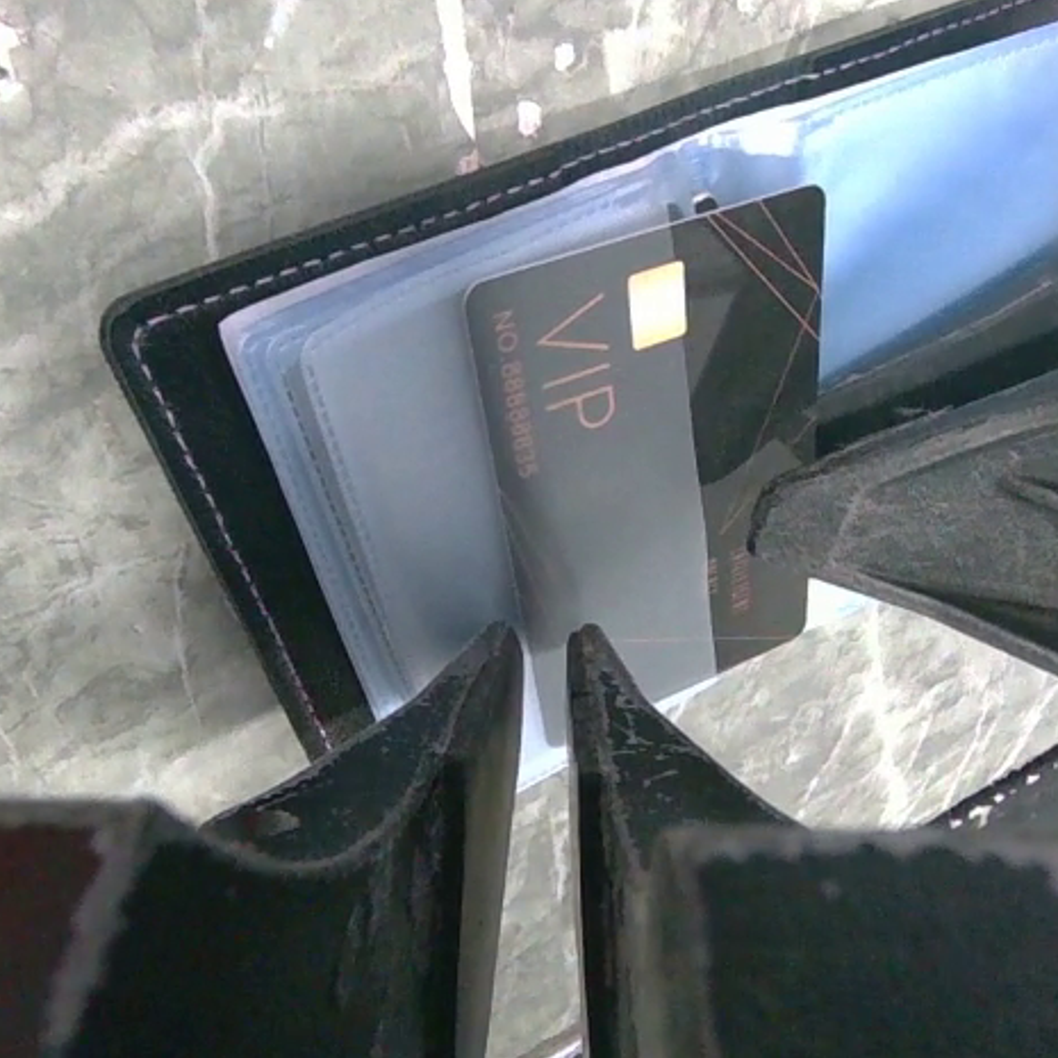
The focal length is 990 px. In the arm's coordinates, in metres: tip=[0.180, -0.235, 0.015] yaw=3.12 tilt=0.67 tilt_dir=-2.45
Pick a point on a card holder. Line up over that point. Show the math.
Card holder: at (160, 324)
Going straight down, the gripper lands at: (501, 600)
Error right in the image ≈ -0.045 m
Error up in the image ≈ 0.053 m
Image right, in the arm's axes = (cos(yaw), sin(yaw)) = (cos(3.12), sin(3.12)) = (-1.000, 0.022)
Image up, in the arm's axes = (-sin(yaw), cos(yaw)) = (-0.022, -1.000)
Move = error right × image right + error up × image up = -0.045 × (-1.000, 0.022) + 0.053 × (-0.022, -1.000) = (0.044, -0.054) m
New position = tip + move = (0.180, -0.235) + (0.044, -0.054) = (0.224, -0.289) m
Length of the move = √(0.044² + (-0.054)²) = 0.070 m
Already lined up (within 0.02 m)? 0.070 ≥ 0.02, so no
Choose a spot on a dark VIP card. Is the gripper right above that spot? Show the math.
Dark VIP card: at (642, 340)
Going straight down, the gripper lands at: (501, 600)
Error right in the image ≈ 0.014 m
Error up in the image ≈ 0.045 m
Image right, in the arm's axes = (cos(yaw), sin(yaw)) = (cos(3.12), sin(3.12)) = (-1.000, 0.022)
Image up, in the arm's axes = (-sin(yaw), cos(yaw)) = (-0.022, -1.000)
Move = error right × image right + error up × image up = 0.014 × (-1.000, 0.022) + 0.045 × (-0.022, -1.000) = (-0.015, -0.045) m
New position = tip + move = (0.180, -0.235) + (-0.015, -0.045) = (0.165, -0.280) m
Length of the move = √((-0.015)² + (-0.045)²) = 0.047 m
Lined up (within 0.02 m)? 0.047 ≥ 0.02, so no
